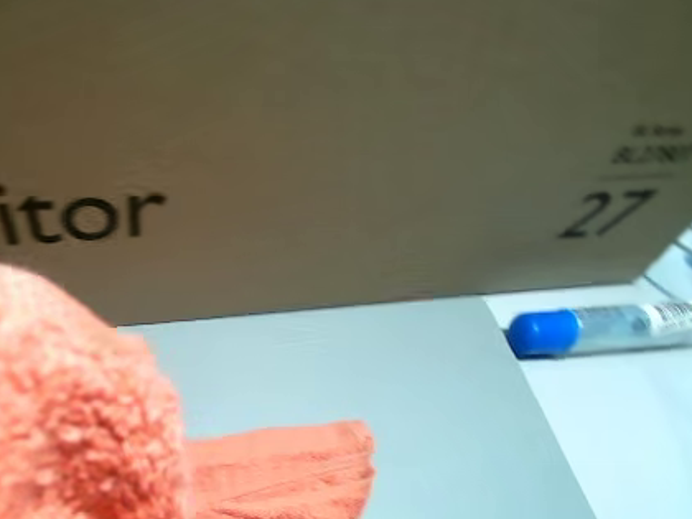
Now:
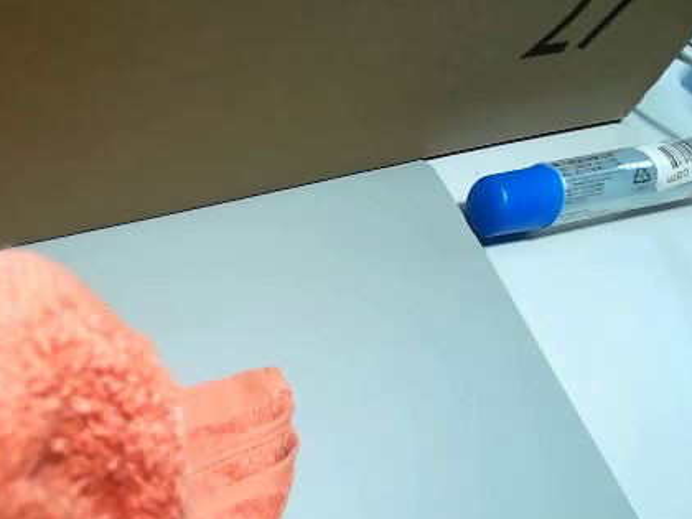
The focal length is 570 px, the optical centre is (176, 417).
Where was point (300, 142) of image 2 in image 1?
[392, 276]
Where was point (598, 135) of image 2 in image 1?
[613, 293]
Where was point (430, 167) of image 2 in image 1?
[483, 301]
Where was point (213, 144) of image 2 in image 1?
[333, 272]
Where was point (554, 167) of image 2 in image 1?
[574, 312]
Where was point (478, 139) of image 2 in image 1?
[519, 285]
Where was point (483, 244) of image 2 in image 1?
[518, 359]
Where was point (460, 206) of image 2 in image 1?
[503, 331]
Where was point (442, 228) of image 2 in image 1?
[486, 346]
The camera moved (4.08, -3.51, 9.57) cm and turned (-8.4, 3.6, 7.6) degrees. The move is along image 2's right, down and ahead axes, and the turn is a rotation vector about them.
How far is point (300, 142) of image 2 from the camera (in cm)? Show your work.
Same point in image 1: (392, 276)
Lens distortion: small
Corrected for the turn = (392, 276) rotated by (8.4, -3.6, -7.6) degrees = (335, 161)
Disparity in x = 335 − 300 = 35 px
Pixels from centre = 335 − 176 = 159 px
Depth = (focal length × move right − pixels from centre × move ahead) / disparity = (570 × 4.08 − 159 × 9.57) / 35 = (2325.6 − 1521.63) / 35 = 803.97 / 35 = 23.0 cm
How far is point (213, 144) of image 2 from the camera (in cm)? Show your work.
Same point in image 1: (333, 272)
Lens distortion: small
Corrected for the turn = (333, 272) rotated by (8.4, -3.6, -7.6) degrees = (275, 164)
Disparity in x = 275 − 213 = 62 px
Pixels from centre = 275 − 176 = 99 px
Depth = (focal length × move right − pixels from centre × move ahead) / disparity = (570 × 4.08 − 99 × 9.57) / 62 = (2325.6 − 947.43) / 62 = 1378.17 / 62 = 22.2 cm
